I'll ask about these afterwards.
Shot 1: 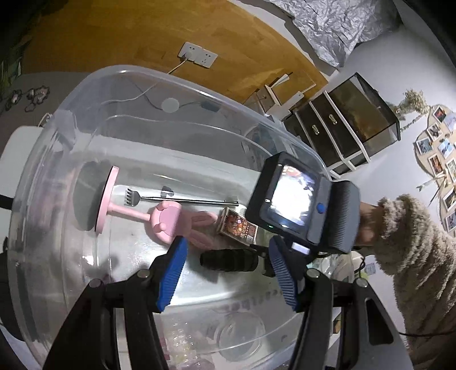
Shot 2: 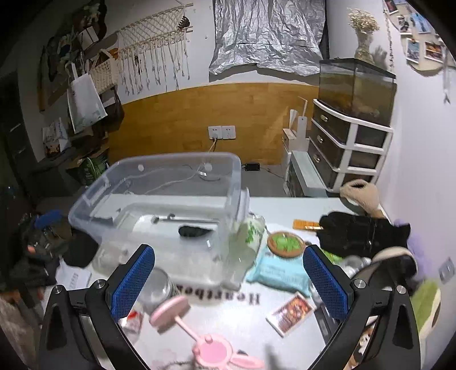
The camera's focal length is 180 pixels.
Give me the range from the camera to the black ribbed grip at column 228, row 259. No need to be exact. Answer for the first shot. 29 cm.
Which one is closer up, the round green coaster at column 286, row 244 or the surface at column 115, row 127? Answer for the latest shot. The round green coaster at column 286, row 244.
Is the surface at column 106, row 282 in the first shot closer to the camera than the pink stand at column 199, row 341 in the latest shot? Yes.
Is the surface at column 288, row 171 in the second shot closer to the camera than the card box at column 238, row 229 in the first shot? No.
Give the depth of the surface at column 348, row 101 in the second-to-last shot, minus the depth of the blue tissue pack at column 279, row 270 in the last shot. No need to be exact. 18 cm.
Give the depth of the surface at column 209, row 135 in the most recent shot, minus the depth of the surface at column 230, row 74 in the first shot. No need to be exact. 35 cm.
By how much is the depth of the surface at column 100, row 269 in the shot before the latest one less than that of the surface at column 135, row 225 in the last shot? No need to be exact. 33 cm.
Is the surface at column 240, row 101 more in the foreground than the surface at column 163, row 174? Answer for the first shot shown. No.
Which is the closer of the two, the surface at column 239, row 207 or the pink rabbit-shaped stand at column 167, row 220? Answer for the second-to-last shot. The pink rabbit-shaped stand at column 167, row 220.
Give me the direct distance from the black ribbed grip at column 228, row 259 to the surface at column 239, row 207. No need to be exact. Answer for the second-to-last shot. 15 cm.
